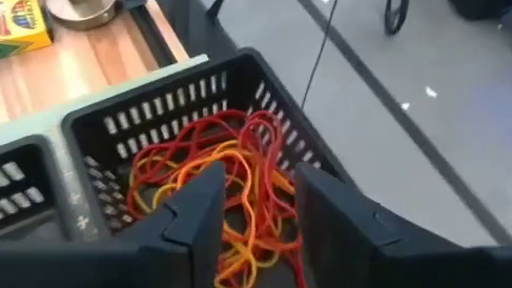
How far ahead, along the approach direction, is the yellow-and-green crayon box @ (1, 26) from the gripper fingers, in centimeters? 32.5 cm.
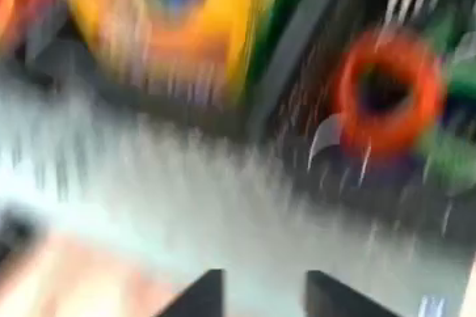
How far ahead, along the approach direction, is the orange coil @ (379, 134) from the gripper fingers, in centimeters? 8.9 cm.
